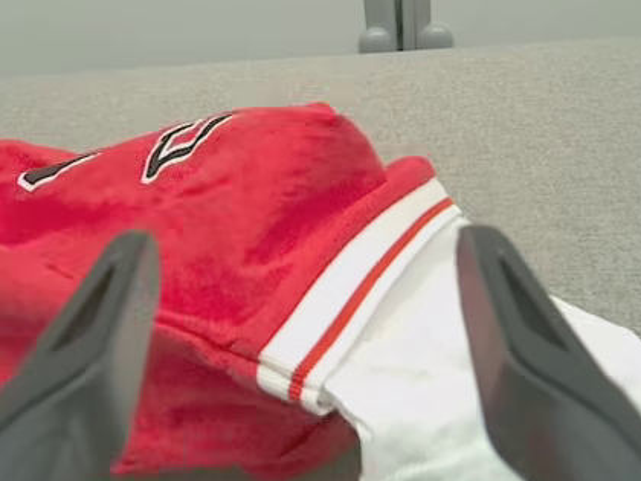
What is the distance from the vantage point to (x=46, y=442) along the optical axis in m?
0.07

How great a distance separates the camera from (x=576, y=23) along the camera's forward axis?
0.86 m

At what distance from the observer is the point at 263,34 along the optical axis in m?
0.91

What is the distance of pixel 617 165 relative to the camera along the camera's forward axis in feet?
1.23

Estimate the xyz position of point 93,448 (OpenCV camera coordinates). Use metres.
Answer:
(-0.025, 0.023, 0.083)

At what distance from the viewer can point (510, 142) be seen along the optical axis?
39.9cm

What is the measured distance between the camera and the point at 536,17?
2.842 feet

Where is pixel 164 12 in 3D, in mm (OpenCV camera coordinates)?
(-193, -281, 903)

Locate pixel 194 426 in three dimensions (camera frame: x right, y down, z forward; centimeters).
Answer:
(-3.8, 5.7, 23.1)

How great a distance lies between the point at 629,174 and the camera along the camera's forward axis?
0.37 metres

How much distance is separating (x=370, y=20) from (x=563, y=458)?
2.839 feet

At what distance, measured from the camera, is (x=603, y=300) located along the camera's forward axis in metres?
0.30

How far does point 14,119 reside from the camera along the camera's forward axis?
0.49 metres
